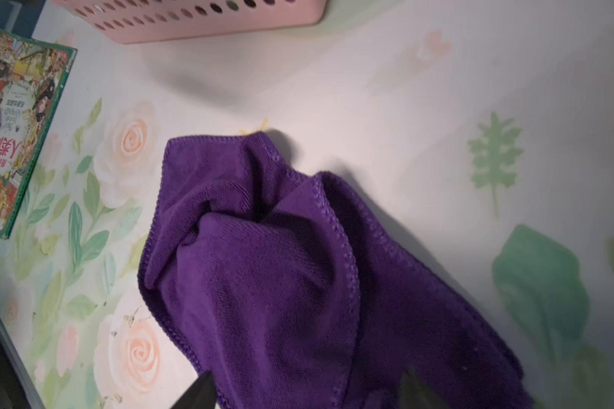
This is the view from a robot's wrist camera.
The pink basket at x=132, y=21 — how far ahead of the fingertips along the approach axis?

198 mm more.

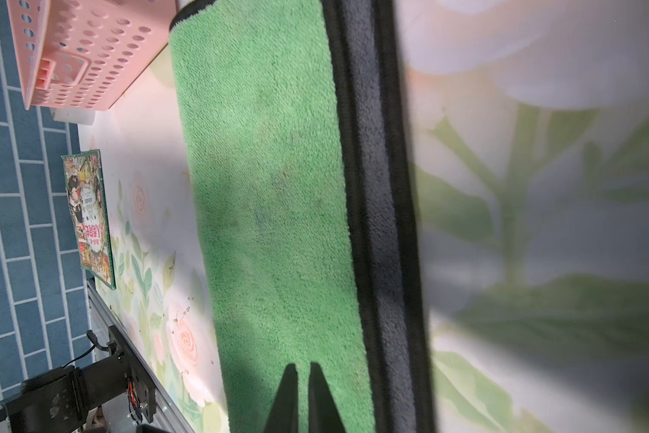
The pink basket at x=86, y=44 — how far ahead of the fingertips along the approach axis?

188 mm more.

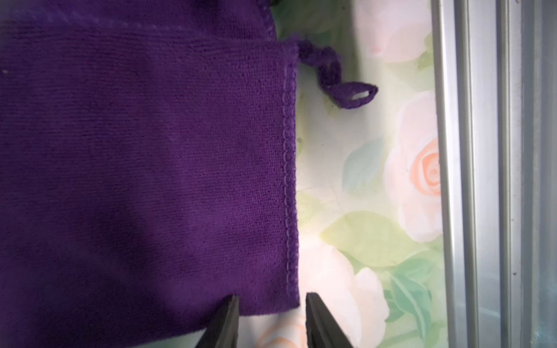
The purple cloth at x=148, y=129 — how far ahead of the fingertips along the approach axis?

11 mm more.

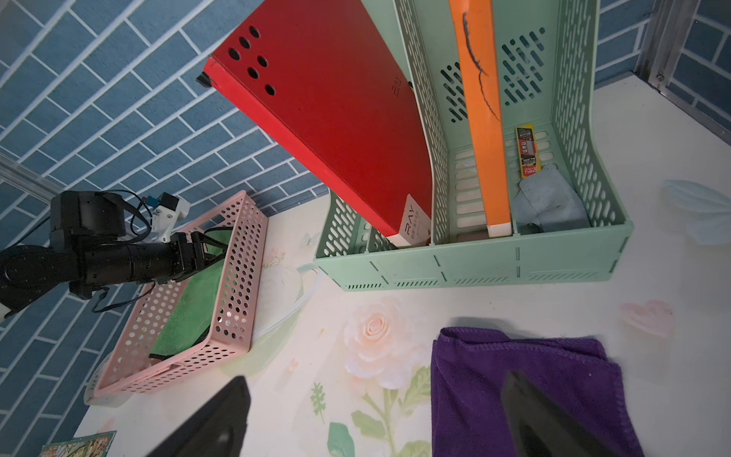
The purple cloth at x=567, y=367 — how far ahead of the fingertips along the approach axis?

103 mm more.

